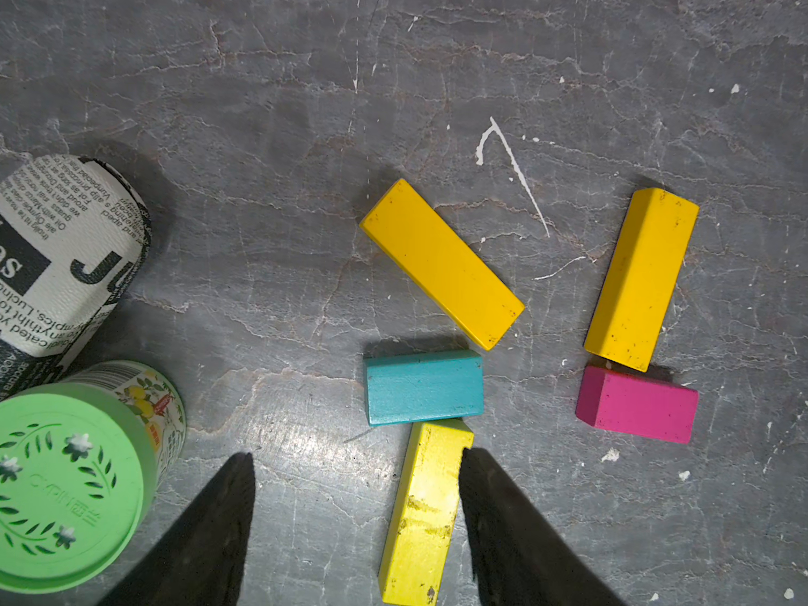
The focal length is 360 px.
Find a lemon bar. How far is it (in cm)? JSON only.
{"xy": [424, 513], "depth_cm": 18.7}
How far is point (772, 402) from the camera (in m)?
0.224
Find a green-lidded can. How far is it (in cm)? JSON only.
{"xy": [39, 488], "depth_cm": 12.9}
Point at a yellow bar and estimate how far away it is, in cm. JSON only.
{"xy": [440, 262], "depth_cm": 18.4}
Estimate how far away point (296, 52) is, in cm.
18.5
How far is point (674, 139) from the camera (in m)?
0.212
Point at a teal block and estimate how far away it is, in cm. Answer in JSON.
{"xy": [423, 388], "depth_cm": 18.4}
